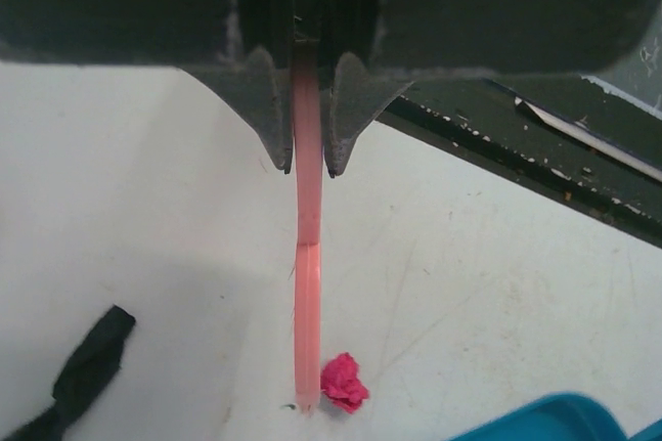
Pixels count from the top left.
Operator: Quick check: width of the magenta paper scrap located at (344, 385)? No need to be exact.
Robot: around 0.04 m
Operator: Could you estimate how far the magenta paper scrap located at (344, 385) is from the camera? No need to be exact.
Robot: around 0.33 m
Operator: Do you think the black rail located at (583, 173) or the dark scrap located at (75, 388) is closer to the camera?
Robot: the dark scrap
